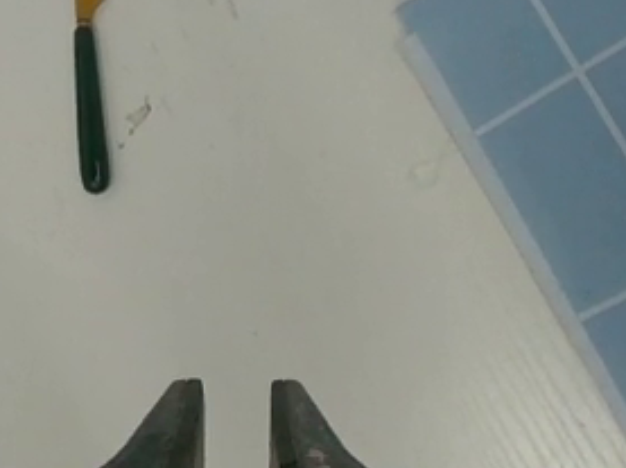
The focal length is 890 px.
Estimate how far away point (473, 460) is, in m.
0.350
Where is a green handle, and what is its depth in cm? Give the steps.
Pixel: (93, 161)
Endpoints: (84, 25), (96, 192)
Span in pixels = sqrt((96 - 84)**2 + (192 - 25)**2) = 167 px
True span ~ 8.2 cm
Depth = focal length * true span / span in pixels = 890 * 8.2 / 167 = 43.7 cm
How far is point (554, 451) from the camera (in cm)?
33.6
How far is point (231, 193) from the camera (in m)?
0.400
